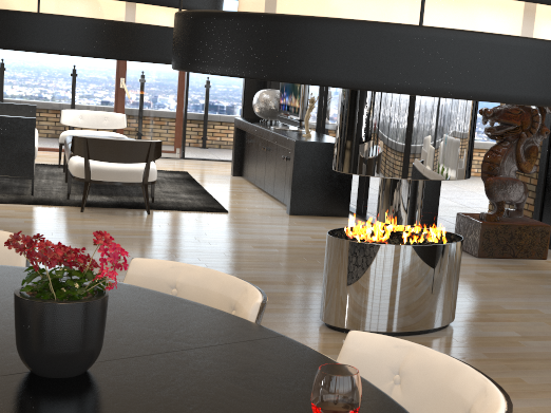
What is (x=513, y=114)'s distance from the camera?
7737mm

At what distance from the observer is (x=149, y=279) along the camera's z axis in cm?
293

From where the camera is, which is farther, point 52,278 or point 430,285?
point 430,285

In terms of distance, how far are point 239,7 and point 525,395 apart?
363 centimetres

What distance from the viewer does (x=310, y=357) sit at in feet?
7.14

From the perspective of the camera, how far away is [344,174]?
366 inches

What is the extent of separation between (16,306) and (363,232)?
342 cm

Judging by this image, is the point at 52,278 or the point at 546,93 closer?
the point at 546,93

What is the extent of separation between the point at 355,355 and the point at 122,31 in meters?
1.04

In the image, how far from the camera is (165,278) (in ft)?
9.59

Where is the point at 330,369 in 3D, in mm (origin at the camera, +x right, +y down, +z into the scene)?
(108, 316, 1802)

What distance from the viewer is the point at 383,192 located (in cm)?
528

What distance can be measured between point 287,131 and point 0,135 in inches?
117

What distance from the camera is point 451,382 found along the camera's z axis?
2064 millimetres

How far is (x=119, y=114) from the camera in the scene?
11887mm

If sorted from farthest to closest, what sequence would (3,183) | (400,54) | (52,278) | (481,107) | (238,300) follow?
(3,183) > (481,107) > (238,300) > (52,278) > (400,54)

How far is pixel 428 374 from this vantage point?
214 cm

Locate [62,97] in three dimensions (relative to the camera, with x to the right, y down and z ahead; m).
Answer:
(-3.26, -1.67, 14.85)

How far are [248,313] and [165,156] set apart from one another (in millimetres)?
11018

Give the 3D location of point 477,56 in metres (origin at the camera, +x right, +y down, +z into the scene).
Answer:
(0.19, -0.14, 0.87)

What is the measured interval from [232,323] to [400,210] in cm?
294

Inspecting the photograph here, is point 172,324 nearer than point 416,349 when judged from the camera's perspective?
No

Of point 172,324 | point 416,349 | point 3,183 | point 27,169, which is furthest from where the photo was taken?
point 3,183
